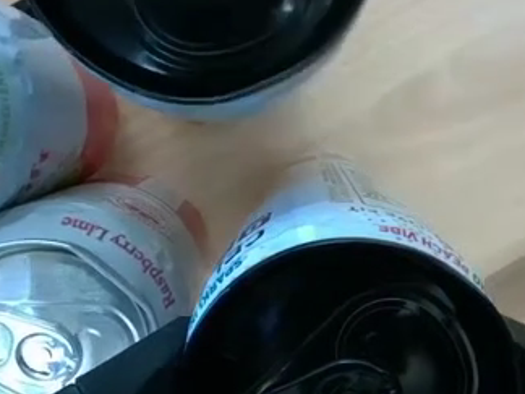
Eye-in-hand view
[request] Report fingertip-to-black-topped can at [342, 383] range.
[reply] 2.5cm.
